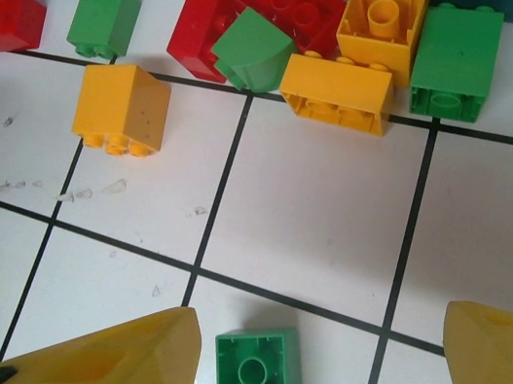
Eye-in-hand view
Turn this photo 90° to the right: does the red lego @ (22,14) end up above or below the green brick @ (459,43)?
Above.
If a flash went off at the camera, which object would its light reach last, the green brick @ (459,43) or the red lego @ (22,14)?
The red lego.
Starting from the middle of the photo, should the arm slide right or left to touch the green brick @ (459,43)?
Right.
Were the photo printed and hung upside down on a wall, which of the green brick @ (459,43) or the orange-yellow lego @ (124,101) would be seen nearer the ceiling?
The orange-yellow lego.
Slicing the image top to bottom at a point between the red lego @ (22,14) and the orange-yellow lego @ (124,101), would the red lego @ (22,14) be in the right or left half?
Left.
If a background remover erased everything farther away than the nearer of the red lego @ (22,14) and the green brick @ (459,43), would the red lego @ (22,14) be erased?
Yes.
